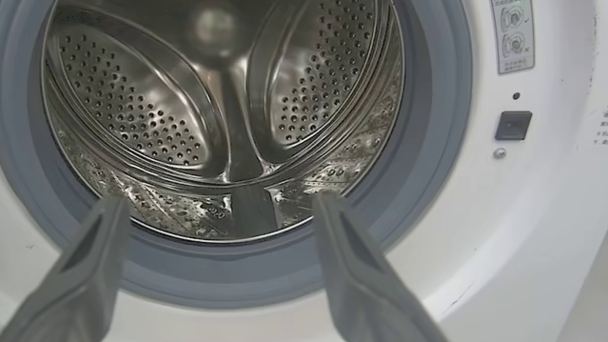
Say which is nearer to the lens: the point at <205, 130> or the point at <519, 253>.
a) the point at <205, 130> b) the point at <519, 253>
b
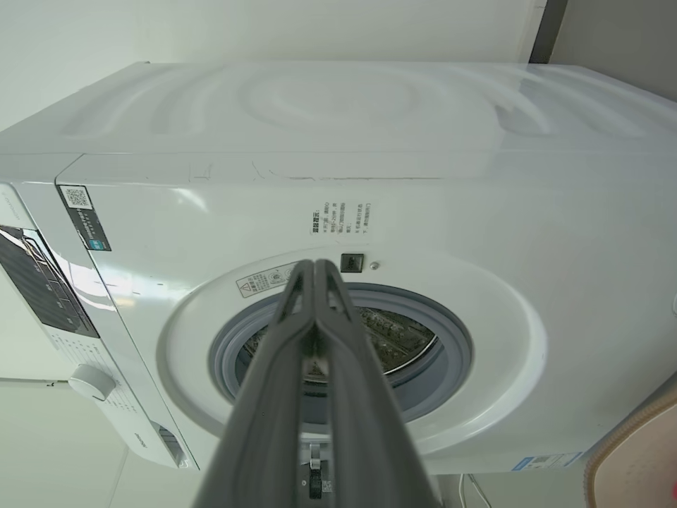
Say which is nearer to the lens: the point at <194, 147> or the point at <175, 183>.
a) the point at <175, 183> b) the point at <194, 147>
a
